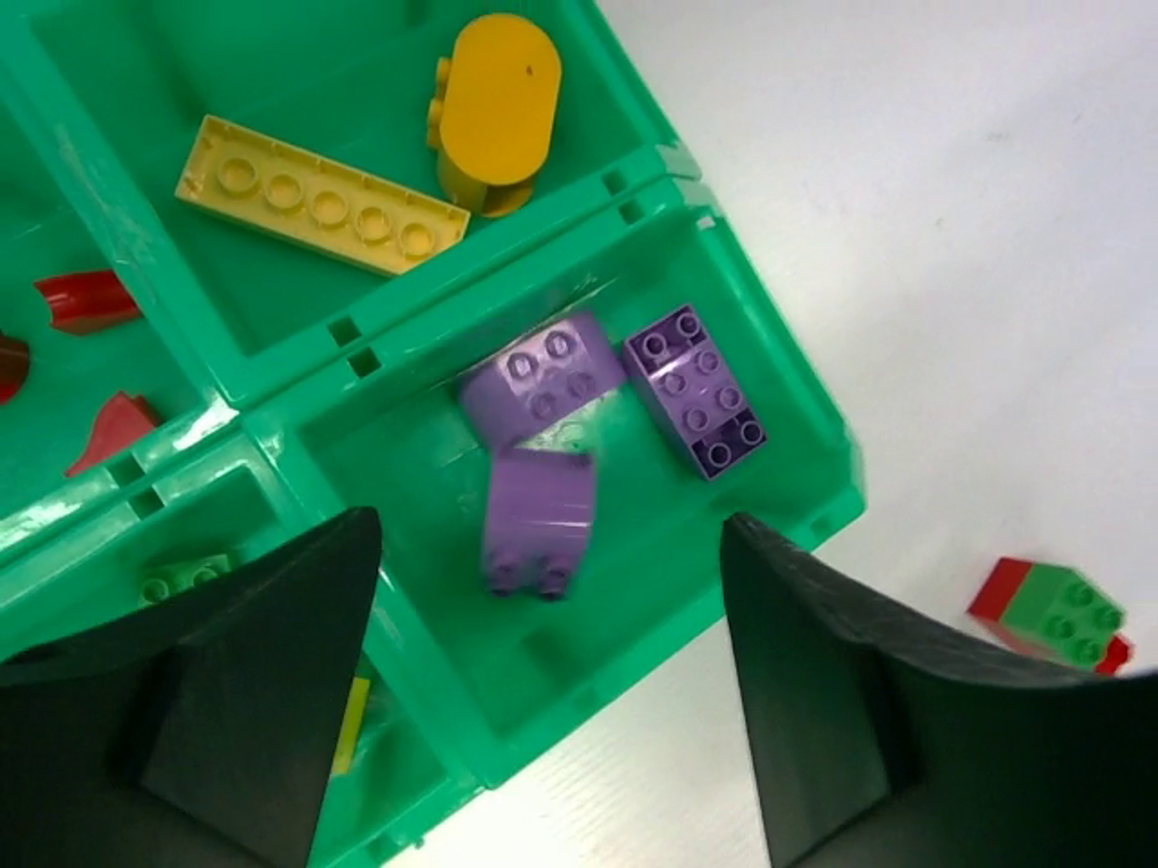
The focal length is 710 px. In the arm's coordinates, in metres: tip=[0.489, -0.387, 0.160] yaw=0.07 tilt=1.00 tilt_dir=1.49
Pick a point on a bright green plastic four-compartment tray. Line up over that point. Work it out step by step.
Bright green plastic four-compartment tray: at (299, 371)
Spot straight below the gripper: (499, 520)
Offset right in the image ≈ -0.057 m
Offset up in the image ≈ 0.039 m
Image right, in the arm's axes = (cos(yaw), sin(yaw)) = (cos(0.07), sin(0.07)) = (0.998, 0.070)
Image up, in the arm's axes = (-sin(yaw), cos(yaw)) = (-0.070, 0.998)
Move = offset right × image right + offset up × image up = -0.057 × (0.998, 0.070) + 0.039 × (-0.070, 0.998) = (-0.060, 0.035) m
New position = tip + move = (0.489, -0.387) + (-0.060, 0.035) = (0.429, -0.352) m
Length of the move = √((-0.060)² + 0.035²) = 0.069 m
Lined up already (within 0.02 m)? 0.069 ≥ 0.02, so no
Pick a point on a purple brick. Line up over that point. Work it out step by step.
Purple brick: at (540, 505)
Spot straight below the gripper: (499, 520)
Offset right in the image ≈ 0.012 m
Offset up in the image ≈ 0.005 m
Image right, in the arm's axes = (cos(yaw), sin(yaw)) = (cos(0.07), sin(0.07)) = (0.998, 0.070)
Image up, in the arm's axes = (-sin(yaw), cos(yaw)) = (-0.070, 0.998)
Move = offset right × image right + offset up × image up = 0.012 × (0.998, 0.070) + 0.005 × (-0.070, 0.998) = (0.012, 0.006) m
New position = tip + move = (0.489, -0.387) + (0.012, 0.006) = (0.501, -0.381) m
Length of the move = √(0.012² + 0.006²) = 0.013 m
Lined up already (within 0.02 m)? 0.013 < 0.02, so yes
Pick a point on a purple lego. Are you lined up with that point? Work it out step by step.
Purple lego: at (673, 360)
Spot straight below the gripper: (499, 520)
Offset right in the image ≈ 0.068 m
Offset up in the image ≈ 0.060 m
Image right, in the arm's axes = (cos(yaw), sin(yaw)) = (cos(0.07), sin(0.07)) = (0.998, 0.070)
Image up, in the arm's axes = (-sin(yaw), cos(yaw)) = (-0.070, 0.998)
Move = offset right × image right + offset up × image up = 0.068 × (0.998, 0.070) + 0.060 × (-0.070, 0.998) = (0.064, 0.065) m
New position = tip + move = (0.489, -0.387) + (0.064, 0.065) = (0.553, -0.322) m
Length of the move = √(0.064² + 0.065²) = 0.091 m
Lined up (within 0.02 m)? 0.091 ≥ 0.02, so no
